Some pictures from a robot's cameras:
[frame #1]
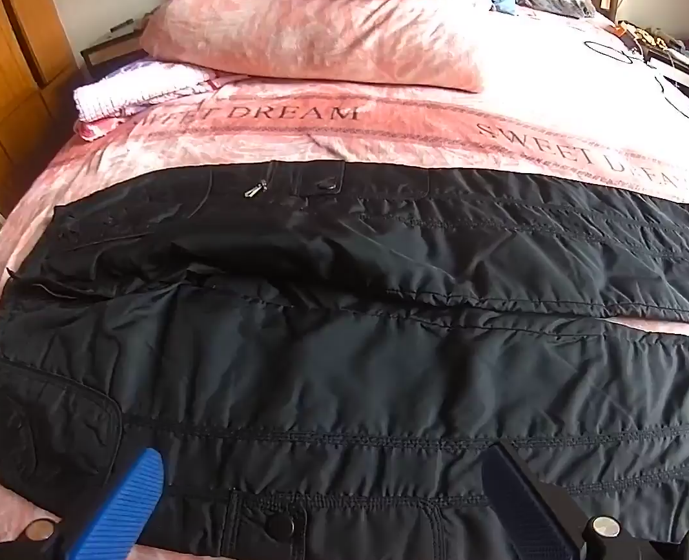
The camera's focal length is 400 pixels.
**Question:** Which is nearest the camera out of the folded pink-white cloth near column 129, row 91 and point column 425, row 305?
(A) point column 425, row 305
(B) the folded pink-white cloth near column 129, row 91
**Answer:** A

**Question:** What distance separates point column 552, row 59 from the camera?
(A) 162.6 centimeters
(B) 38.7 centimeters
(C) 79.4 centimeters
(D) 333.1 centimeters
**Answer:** C

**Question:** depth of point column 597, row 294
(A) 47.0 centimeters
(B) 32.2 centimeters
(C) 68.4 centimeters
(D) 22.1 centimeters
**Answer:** B

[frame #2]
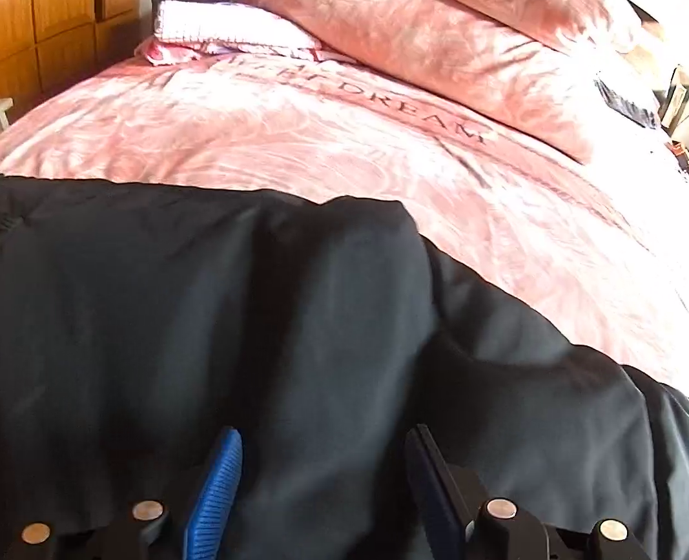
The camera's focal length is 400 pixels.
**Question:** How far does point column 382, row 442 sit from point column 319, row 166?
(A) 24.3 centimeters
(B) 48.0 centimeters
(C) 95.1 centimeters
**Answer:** A

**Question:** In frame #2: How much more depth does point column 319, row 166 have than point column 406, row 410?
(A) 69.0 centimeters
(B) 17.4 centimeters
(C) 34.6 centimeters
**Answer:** B

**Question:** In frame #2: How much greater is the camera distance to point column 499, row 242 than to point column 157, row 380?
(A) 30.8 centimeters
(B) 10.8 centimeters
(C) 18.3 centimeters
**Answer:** C

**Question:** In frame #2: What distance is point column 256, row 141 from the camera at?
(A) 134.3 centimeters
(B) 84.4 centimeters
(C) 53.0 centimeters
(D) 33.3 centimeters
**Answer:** D

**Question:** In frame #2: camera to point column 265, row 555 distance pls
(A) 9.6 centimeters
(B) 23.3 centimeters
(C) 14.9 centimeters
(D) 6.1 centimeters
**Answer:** A

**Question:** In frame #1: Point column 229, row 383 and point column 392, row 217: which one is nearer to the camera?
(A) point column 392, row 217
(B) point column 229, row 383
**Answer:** B

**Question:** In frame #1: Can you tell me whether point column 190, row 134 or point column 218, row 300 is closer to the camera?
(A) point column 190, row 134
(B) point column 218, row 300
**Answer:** B

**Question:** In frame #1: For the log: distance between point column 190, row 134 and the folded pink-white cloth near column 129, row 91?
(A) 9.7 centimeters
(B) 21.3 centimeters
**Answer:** B

